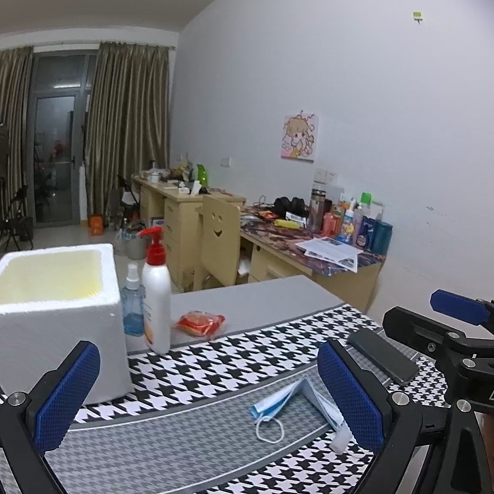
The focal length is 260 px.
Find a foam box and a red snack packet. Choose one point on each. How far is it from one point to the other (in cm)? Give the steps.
Foam box: at (23, 314), depth ~ 20.7 cm
Red snack packet: at (195, 323), depth ~ 45.8 cm
Gap across the image ~ 16.5 cm
Depth gap = 45.8 - 20.7 = 25.1 cm
Distance = sqrt(gap across the image**2 + depth gap**2) = sqrt(16.5**2 + 25.1**2) = 30.0 cm
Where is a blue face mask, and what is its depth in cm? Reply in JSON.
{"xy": [266, 408], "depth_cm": 29.1}
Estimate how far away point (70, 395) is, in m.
0.08
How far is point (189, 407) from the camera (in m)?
0.31
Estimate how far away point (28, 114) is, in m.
2.57
